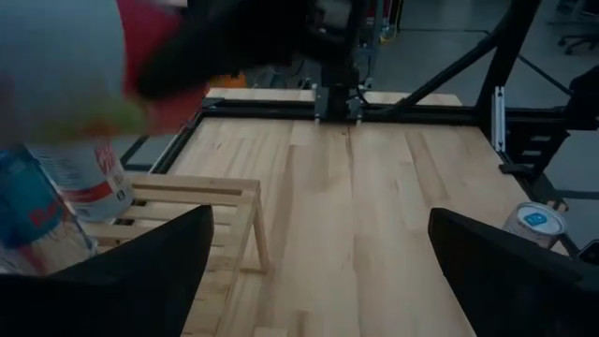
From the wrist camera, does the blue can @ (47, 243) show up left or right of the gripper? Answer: left
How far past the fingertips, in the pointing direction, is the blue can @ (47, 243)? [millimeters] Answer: roughly 90 mm
